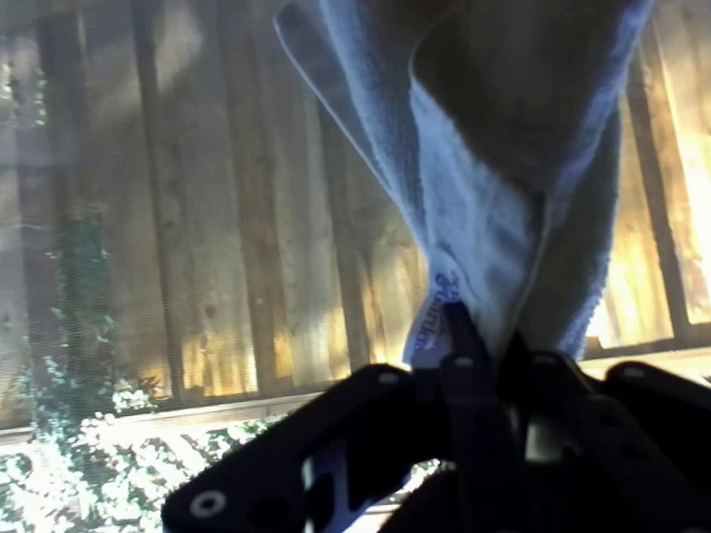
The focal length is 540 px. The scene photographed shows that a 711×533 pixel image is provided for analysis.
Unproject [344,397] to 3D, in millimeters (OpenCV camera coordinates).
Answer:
(-2, 27, 112)

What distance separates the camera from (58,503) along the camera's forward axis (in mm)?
1698

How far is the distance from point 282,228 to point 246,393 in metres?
0.50

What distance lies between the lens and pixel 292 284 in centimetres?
158.8

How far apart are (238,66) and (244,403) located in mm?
1003

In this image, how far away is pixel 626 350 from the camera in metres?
1.44

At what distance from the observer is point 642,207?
4.744 feet

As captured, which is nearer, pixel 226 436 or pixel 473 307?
pixel 473 307

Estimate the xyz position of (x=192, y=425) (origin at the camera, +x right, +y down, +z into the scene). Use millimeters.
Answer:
(-485, 474, 1638)

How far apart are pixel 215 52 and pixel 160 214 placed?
52.0 cm

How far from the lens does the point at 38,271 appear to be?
1757mm

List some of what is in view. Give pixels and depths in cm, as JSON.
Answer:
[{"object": "printed label", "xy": [429, 326], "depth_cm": 15.9}]

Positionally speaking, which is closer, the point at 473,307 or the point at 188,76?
the point at 473,307

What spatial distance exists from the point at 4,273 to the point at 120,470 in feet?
2.39

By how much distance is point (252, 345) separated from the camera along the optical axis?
1.61 m

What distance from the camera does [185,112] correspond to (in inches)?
65.87

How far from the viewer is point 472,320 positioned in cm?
15.0
